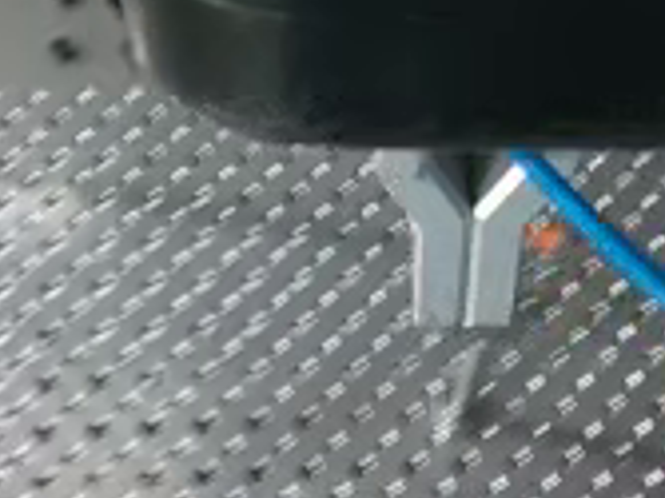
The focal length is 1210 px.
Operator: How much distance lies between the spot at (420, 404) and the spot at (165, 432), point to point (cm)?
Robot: roughly 9.9 centimetres
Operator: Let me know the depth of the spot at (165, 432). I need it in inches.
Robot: roughly 18.4 inches
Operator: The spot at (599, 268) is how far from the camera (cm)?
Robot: roughly 49.7 centimetres
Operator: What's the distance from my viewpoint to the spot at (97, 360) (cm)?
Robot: roughly 48.0 centimetres
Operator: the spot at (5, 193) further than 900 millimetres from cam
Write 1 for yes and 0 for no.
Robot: 0
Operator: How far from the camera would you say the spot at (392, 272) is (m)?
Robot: roughly 0.496 metres
